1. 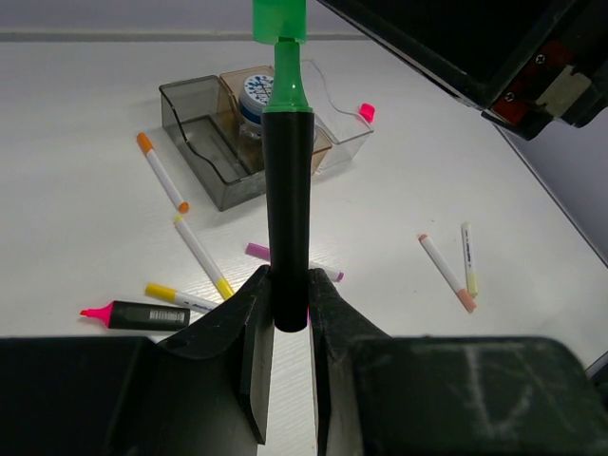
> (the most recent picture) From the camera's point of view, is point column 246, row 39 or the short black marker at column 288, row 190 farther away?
Point column 246, row 39
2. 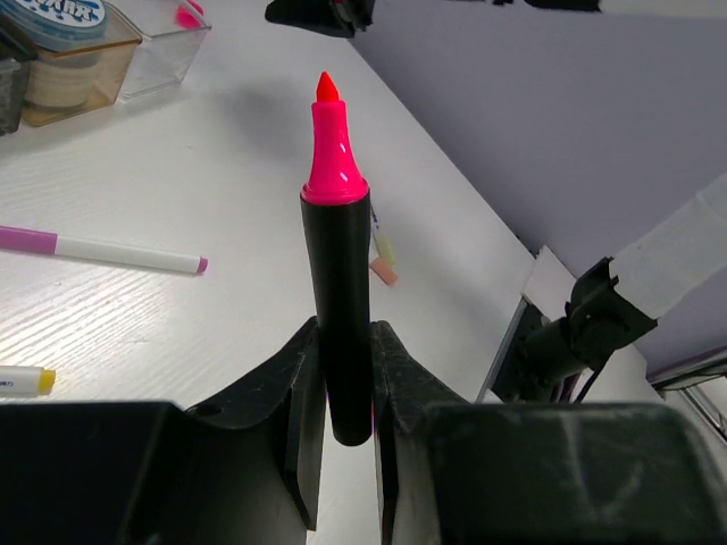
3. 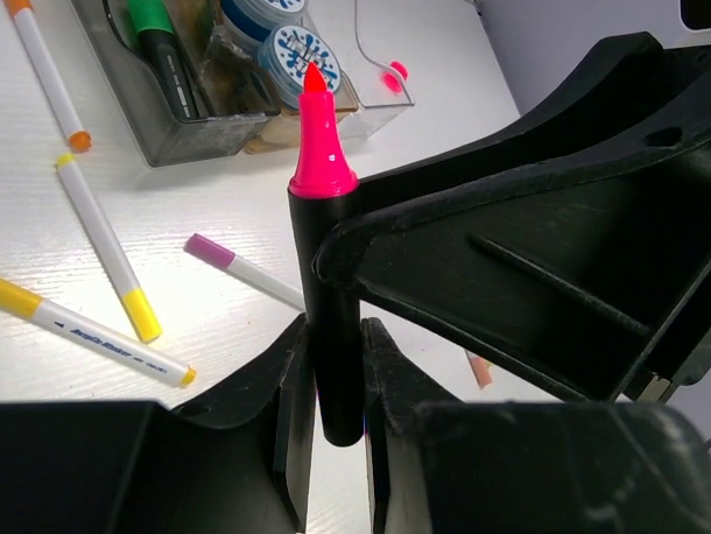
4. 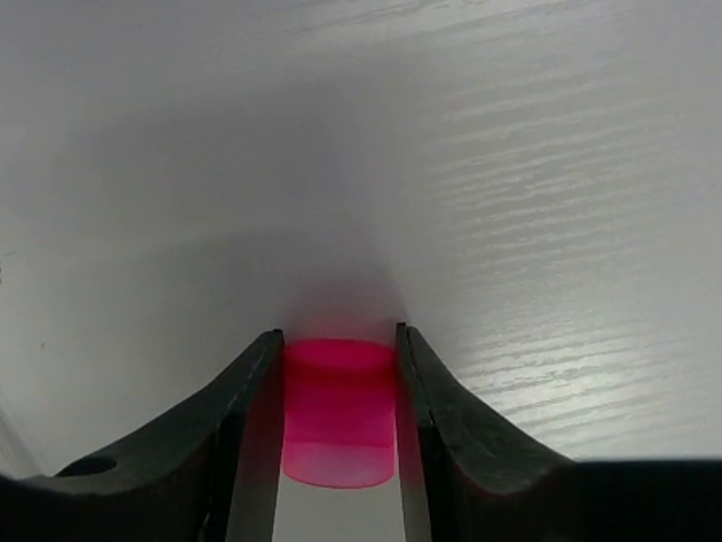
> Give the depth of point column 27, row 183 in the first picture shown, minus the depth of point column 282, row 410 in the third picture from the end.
32.2 cm
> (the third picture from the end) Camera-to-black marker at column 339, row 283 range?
Roughly 11.0 cm
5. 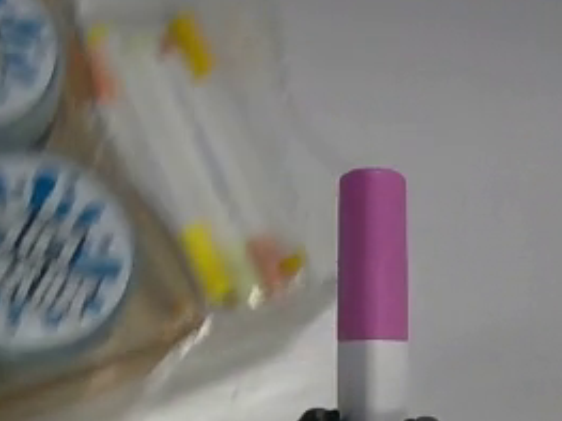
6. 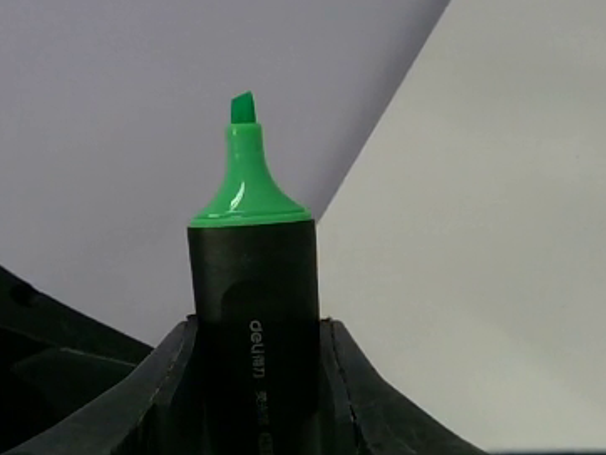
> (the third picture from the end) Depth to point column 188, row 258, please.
Roughly 14.7 cm
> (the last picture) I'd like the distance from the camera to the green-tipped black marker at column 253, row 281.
Roughly 13.6 cm
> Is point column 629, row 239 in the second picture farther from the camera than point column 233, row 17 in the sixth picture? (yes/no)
Yes
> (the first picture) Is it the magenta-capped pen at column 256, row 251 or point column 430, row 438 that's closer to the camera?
Point column 430, row 438
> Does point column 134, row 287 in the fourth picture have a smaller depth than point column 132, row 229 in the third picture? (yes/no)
Yes
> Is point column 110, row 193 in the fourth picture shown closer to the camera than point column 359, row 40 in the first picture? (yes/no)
Yes
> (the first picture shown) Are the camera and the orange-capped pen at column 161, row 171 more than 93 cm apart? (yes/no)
No
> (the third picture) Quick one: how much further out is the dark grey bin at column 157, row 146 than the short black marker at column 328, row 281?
Roughly 19.3 cm
